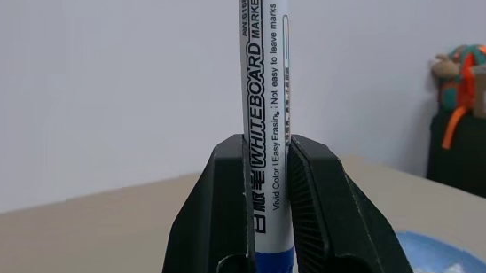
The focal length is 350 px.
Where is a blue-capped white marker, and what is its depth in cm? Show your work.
Location: (266, 116)
Edge pixels: (243, 116), (289, 115)
Size in the image = sqrt((289 - 243)^2 + (116 - 115)^2) = 46 px
Actual size ≈ 1.2 cm
Distance = focal length * actual size / size in the image = 350 * 1.2 / 46 = 9.1 cm
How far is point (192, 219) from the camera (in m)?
0.06
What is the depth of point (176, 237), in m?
0.06
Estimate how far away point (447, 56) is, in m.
1.04
